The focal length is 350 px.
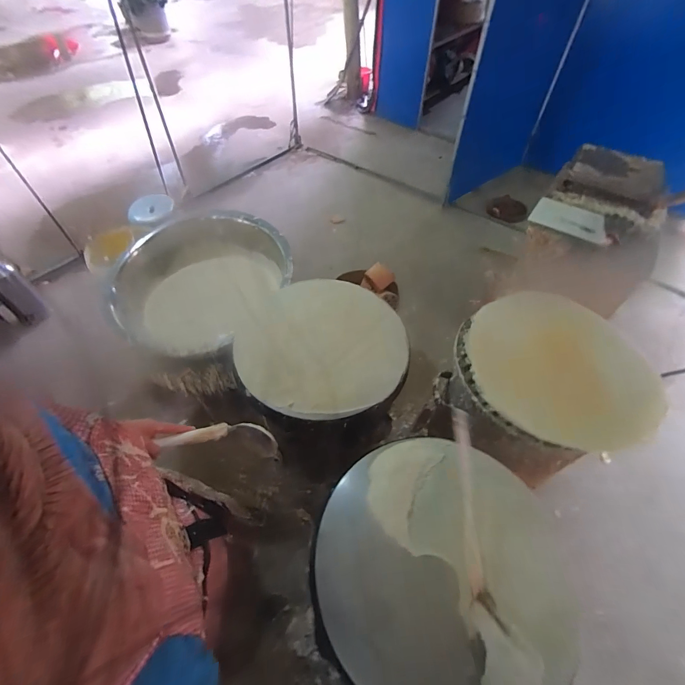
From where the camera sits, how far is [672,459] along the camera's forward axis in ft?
5.233

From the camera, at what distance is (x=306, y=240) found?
244.2 centimetres

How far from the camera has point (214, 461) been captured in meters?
1.463

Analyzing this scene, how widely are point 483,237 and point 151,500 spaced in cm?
236.8

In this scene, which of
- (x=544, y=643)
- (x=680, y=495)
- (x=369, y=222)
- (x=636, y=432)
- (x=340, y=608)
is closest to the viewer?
(x=544, y=643)

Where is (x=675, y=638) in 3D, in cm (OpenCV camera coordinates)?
(111.4, 99.2, 117.3)

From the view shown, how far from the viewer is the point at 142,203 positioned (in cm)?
203.9

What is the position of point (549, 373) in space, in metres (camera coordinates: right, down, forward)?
(0.548, 0.083, 0.929)

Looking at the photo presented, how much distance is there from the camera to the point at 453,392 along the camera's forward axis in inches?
34.60

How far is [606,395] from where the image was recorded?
2.778 feet

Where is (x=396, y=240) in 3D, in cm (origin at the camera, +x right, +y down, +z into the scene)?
(36.3, -68.6, 234.6)

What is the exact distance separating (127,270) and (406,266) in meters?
1.527

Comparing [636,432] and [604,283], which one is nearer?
[636,432]

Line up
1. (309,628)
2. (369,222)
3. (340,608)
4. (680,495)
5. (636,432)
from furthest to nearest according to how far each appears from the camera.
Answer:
(369,222)
(680,495)
(309,628)
(636,432)
(340,608)

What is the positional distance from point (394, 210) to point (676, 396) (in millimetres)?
1944

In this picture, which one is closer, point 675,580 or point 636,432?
point 636,432

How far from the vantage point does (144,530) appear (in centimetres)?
31.4

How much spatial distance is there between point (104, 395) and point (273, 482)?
2.317 feet

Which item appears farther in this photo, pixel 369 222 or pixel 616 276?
pixel 369 222

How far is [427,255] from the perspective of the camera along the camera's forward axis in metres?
2.255

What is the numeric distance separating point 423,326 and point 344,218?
3.548 feet

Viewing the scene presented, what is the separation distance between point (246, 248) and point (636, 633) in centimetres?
178.8

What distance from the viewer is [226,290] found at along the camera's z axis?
3.953ft
